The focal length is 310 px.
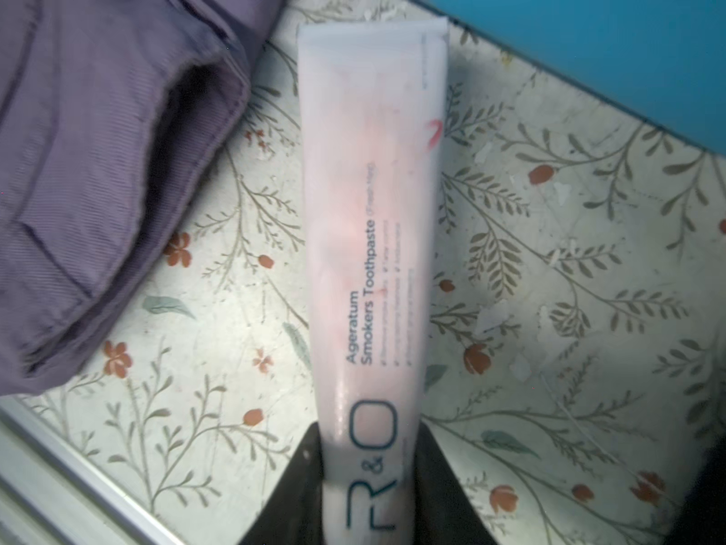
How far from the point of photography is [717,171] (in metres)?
0.119

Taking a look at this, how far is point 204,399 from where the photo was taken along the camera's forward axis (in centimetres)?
15.6

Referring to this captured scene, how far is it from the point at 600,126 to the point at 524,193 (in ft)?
0.133

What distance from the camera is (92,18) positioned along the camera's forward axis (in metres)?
0.109

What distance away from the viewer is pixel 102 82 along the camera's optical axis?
0.108 metres

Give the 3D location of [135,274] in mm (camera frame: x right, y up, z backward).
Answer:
(-107, -1, -147)

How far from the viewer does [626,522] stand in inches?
4.89

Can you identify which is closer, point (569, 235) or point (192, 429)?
point (569, 235)

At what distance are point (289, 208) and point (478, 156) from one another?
0.090 meters

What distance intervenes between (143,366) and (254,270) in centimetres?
7.6

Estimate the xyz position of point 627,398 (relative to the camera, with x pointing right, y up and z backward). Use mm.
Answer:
(110, -49, -124)

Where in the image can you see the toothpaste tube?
(370,236)

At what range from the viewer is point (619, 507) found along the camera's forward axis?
0.125 m

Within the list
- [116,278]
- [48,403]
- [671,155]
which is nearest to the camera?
[671,155]

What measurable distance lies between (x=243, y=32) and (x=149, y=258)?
4.15 inches

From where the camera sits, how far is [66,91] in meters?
0.127

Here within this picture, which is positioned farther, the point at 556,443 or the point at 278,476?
the point at 278,476

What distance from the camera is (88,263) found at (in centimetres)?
13.2
